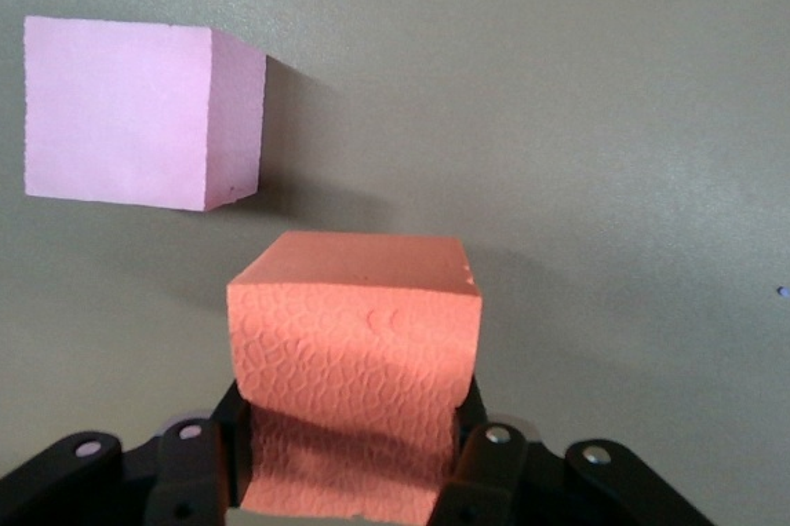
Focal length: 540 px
Query: To pick up the pink block at [141, 113], how wide is it across in cm?
Result: 6 cm, roughly.
Query: Who's farther from the camera here, the pink block at [141, 113] or the orange block at [356, 368]?
Result: The pink block lies farther out.
Query: real length of the pink block at [141, 113] in cm?
Result: close to 8 cm
